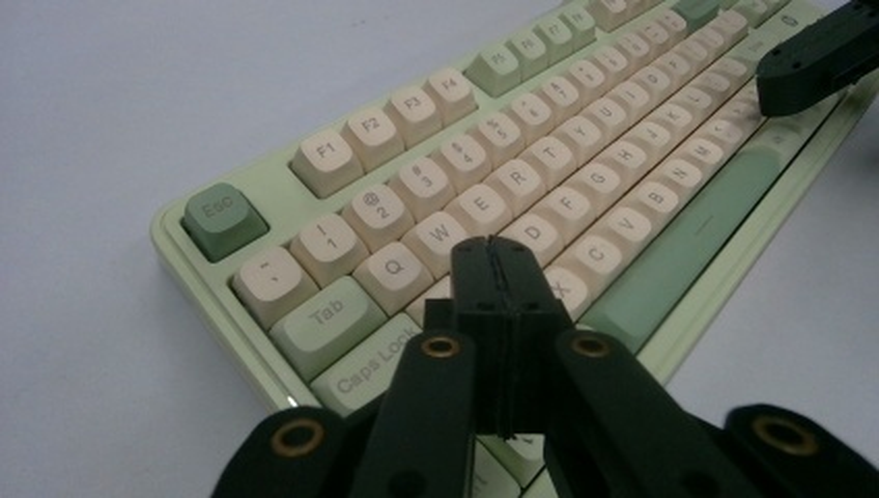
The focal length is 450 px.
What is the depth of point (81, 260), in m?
0.159
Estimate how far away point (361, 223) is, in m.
0.136
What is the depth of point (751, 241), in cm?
16.2
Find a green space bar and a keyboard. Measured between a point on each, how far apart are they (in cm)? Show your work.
Green space bar: at (627, 314), depth ~ 13.3 cm
Keyboard: at (583, 144), depth ~ 17.0 cm
Difference across the image ~ 5.9 cm
Depth difference = 17.0 - 13.3 = 3.7 cm
Straight-line distance = sqrt(difference across the image**2 + depth difference**2) = sqrt(5.9**2 + 3.7**2) = 7.0 cm
